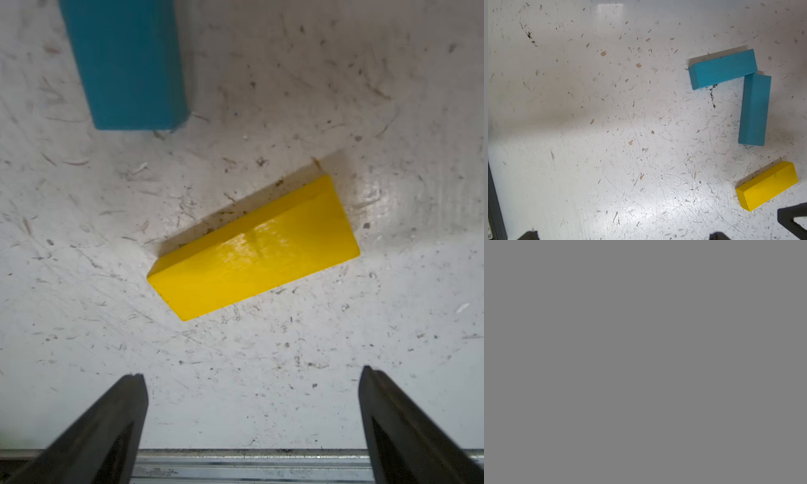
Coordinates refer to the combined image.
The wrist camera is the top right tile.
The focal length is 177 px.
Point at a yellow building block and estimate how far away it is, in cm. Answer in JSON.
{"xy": [765, 185], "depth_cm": 25.2}
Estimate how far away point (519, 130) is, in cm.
20.2
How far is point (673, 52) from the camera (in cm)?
23.1
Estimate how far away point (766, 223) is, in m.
0.271
